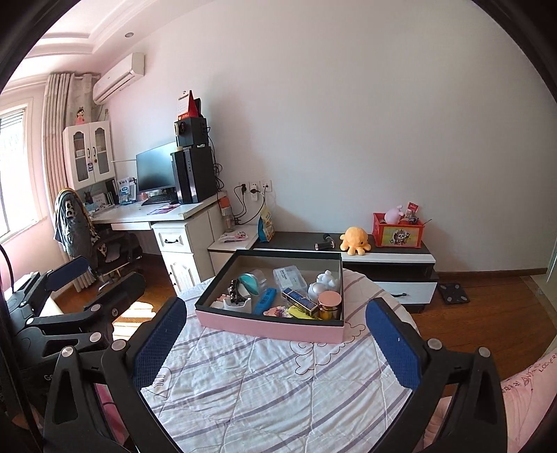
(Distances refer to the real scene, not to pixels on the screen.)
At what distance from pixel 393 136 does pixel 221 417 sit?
159.5 centimetres

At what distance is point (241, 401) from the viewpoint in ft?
0.82

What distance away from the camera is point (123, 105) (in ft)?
5.07

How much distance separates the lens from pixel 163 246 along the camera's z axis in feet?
4.29

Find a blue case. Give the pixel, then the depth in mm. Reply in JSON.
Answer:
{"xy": [264, 301], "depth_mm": 444}

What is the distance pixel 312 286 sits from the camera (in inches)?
17.08

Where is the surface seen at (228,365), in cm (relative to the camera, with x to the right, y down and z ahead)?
(-7.7, 21.4, 31.4)

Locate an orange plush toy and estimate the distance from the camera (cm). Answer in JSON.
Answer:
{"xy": [355, 238], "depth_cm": 121.6}

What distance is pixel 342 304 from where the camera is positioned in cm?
36.0

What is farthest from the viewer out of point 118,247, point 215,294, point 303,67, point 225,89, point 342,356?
point 118,247

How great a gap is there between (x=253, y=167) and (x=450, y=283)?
6.178 feet

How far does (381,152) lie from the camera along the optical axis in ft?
4.05

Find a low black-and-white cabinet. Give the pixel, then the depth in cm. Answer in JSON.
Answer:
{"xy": [383, 265], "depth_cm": 121.2}

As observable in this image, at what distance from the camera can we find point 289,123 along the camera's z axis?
4.320 feet

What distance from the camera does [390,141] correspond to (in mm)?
1185

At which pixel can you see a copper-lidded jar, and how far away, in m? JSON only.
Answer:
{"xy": [329, 304], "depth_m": 0.364}

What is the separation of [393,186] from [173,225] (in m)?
1.47

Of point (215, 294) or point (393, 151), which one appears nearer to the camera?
point (215, 294)

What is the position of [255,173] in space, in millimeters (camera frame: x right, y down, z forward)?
(-137, -476, 1521)

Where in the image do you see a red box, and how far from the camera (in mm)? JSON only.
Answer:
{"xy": [398, 234], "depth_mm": 1206}

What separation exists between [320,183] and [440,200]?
36.87 inches

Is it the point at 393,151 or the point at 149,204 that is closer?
the point at 393,151
